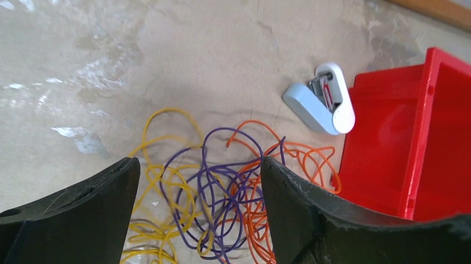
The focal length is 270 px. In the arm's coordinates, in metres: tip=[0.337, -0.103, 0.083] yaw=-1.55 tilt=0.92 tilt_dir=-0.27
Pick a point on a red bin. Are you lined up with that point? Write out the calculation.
Red bin: pixel (406, 165)
Spot straight below the gripper: (171, 152)
Offset right in the image ≈ 0.173 m
Offset up in the image ≈ -0.009 m
Image right, in the arm's axes = (cos(yaw), sin(yaw)) = (cos(-1.55), sin(-1.55)) = (0.021, -1.000)
Image up, in the arm's axes = (-sin(yaw), cos(yaw)) = (1.000, 0.021)
Move = offset right * image right + offset up * image up = 0.173 * (0.021, -1.000) + (-0.009) * (1.000, 0.021) = (-0.005, -0.173) m
Goal = tip + move = (0.337, -0.103) + (-0.005, -0.173) = (0.332, -0.276) m
Length of the move = sqrt((-0.005)^2 + (-0.173)^2) = 0.173 m
Lined up (within 0.02 m)? 0.173 >= 0.02, so no
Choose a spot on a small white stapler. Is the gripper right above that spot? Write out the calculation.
Small white stapler: pixel (319, 100)
Spot straight below the gripper: (171, 152)
Offset right in the image ≈ 0.126 m
Offset up in the image ≈ 0.044 m
Image right, in the arm's axes = (cos(yaw), sin(yaw)) = (cos(-1.55), sin(-1.55)) = (0.021, -1.000)
Image up, in the arm's axes = (-sin(yaw), cos(yaw)) = (1.000, 0.021)
Move = offset right * image right + offset up * image up = 0.126 * (0.021, -1.000) + 0.044 * (1.000, 0.021) = (0.047, -0.125) m
Goal = tip + move = (0.337, -0.103) + (0.047, -0.125) = (0.384, -0.228) m
Length of the move = sqrt(0.047^2 + (-0.125)^2) = 0.134 m
Lined up (within 0.02 m)? 0.134 >= 0.02, so no
